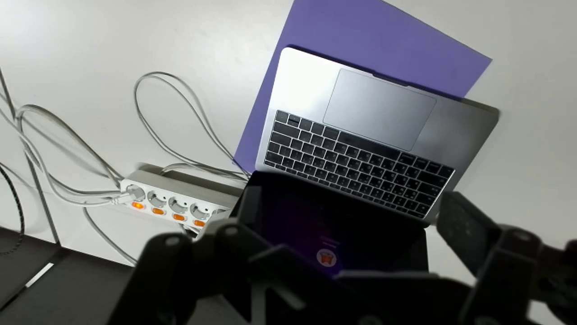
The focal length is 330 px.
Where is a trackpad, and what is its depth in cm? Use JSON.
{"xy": [375, 109], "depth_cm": 46.9}
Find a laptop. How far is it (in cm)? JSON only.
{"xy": [377, 139], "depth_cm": 48.9}
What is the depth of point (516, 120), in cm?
44.6
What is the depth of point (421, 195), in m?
0.515
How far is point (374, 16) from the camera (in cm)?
41.7
